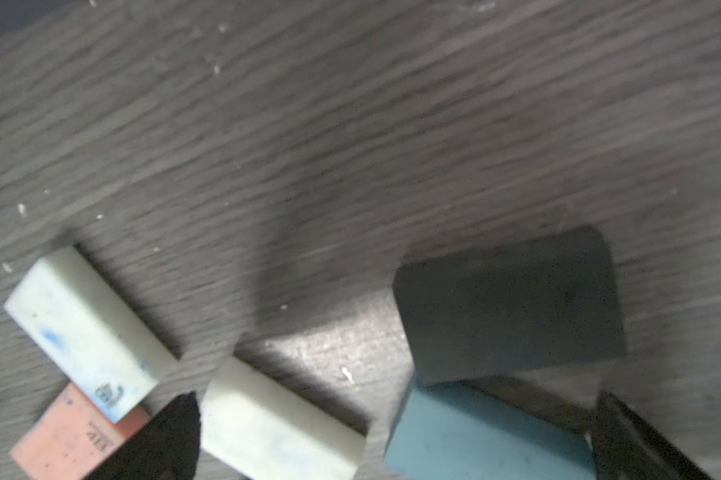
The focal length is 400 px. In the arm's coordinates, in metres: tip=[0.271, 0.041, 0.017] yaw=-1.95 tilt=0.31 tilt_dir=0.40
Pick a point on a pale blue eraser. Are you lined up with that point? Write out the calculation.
Pale blue eraser: pixel (483, 457)
Going straight down, the gripper lands at: (407, 408)
Gap right in the picture ≈ 0.019 m
Gap up in the picture ≈ -0.010 m
Picture right, in the arm's axes = (cos(yaw), sin(yaw)) = (cos(-1.95), sin(-1.95)) = (-0.370, -0.929)
Picture up, in the arm's axes = (-sin(yaw), cos(yaw)) = (0.929, -0.370)
Move = gap right · picture right + gap up · picture up = 0.019 · (-0.370, -0.929) + (-0.010) · (0.929, -0.370) = (-0.016, -0.014) m
Target = tip + move = (0.271, 0.041) + (-0.016, -0.014) = (0.255, 0.027) m
Distance to move = √((-0.016)² + (-0.014)²) = 0.021 m
Lined up (within 0.02 m)? 0.021 ≥ 0.02, so no
